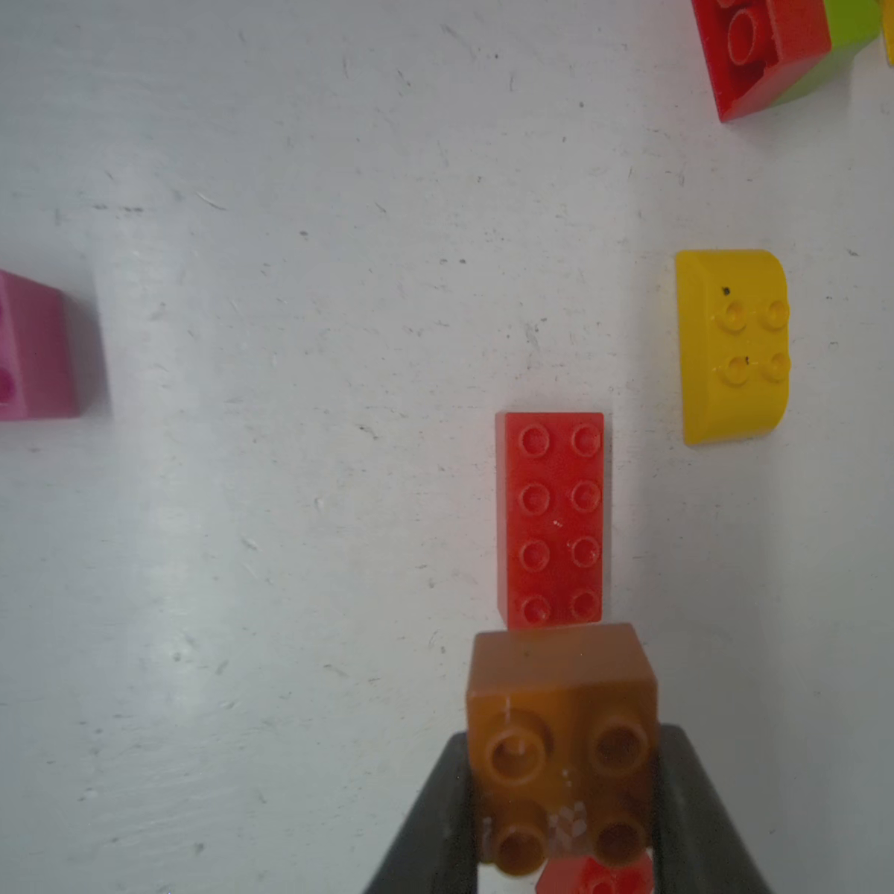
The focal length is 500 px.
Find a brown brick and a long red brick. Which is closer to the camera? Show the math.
Brown brick: at (559, 697), depth ≈ 8.0 cm
Long red brick: at (553, 519), depth ≈ 14.9 cm
Compare the depths: 8.0 < 14.9
Closer: brown brick
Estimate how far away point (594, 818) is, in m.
0.082
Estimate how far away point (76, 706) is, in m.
0.143
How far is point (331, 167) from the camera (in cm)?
15.0
